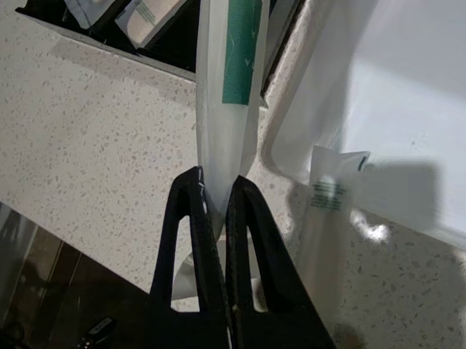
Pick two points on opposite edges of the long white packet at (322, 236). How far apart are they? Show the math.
Physical size ~ 3.0 cm
Edges: (301, 233), (346, 240)
Size in pixels = sqrt((346 - 301)**2 + (240 - 233)**2) = 46 px
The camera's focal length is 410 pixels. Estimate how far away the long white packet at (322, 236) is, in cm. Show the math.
Depth = focal length * physical size / size in pixels = 410 * 3.0 / 46 = 26.7 cm
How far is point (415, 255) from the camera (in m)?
0.260
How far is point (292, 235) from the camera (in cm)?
29.3
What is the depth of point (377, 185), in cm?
27.3
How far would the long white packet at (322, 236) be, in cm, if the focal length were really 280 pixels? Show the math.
Depth = focal length * physical size / size in pixels = 280 * 3.0 / 46 = 18.3 cm
